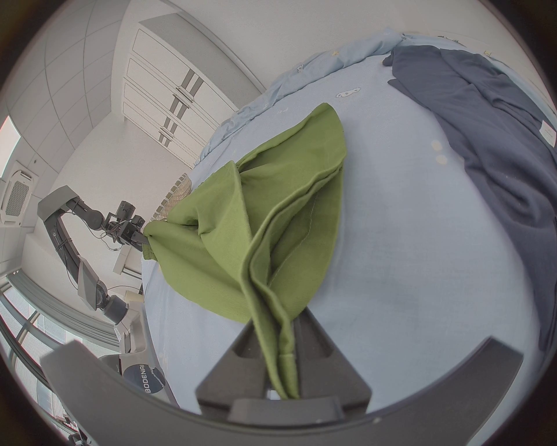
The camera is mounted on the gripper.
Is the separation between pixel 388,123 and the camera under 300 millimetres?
yes

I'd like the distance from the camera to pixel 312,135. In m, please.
0.164 metres

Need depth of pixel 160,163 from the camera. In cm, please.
202.0 centimetres

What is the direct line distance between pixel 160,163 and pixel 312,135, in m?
2.876 metres

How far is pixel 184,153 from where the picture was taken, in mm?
1934 millimetres

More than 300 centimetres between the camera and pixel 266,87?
no

